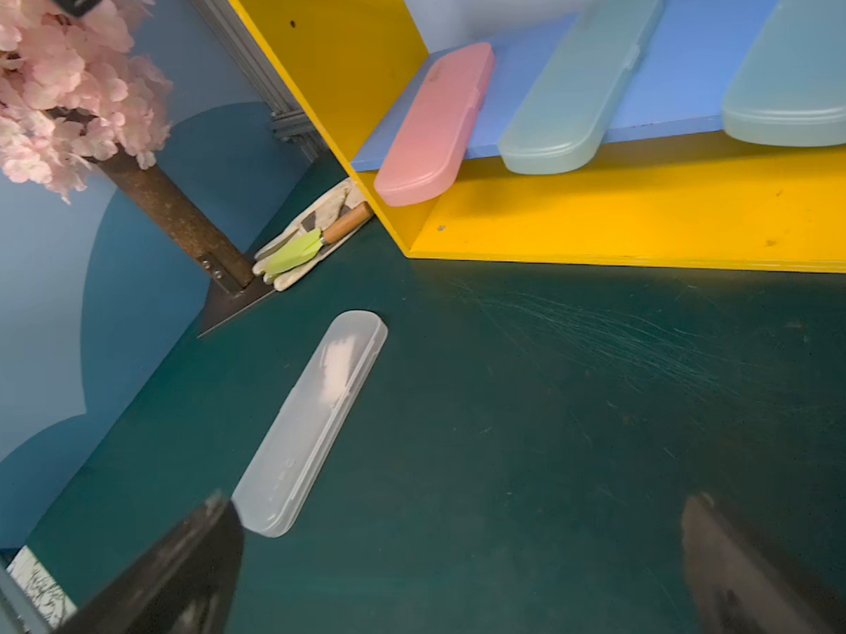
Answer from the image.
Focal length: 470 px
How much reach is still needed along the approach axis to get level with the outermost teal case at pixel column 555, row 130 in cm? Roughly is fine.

About 29 cm along the axis.

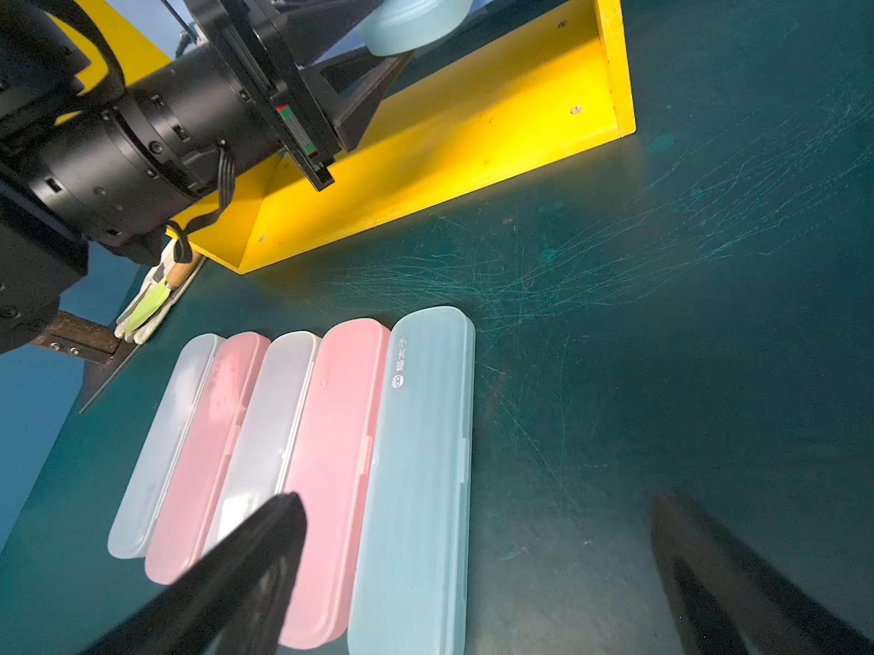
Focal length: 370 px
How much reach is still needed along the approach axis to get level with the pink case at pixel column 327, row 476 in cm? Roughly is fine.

About 14 cm along the axis.

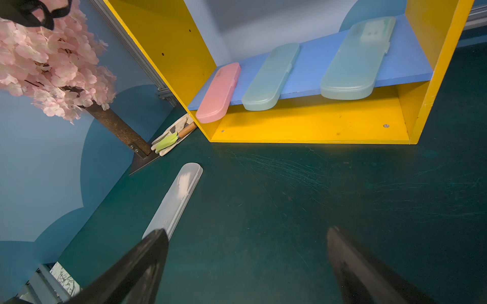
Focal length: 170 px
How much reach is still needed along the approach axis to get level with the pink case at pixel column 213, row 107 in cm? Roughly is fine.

About 32 cm along the axis.

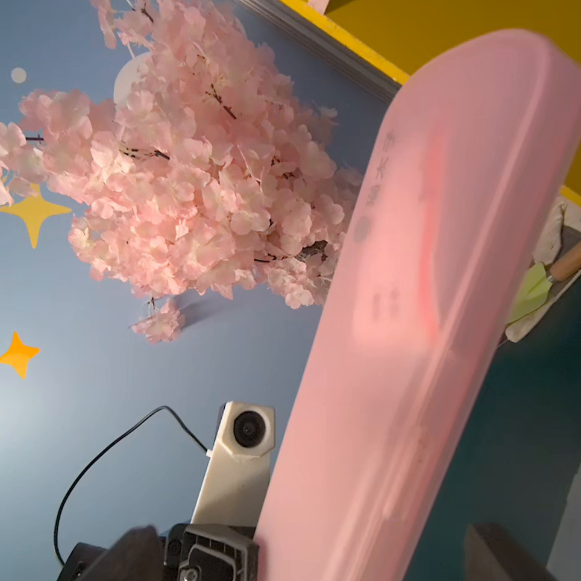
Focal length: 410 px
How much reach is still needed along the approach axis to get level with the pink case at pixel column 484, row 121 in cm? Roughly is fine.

About 5 cm along the axis.

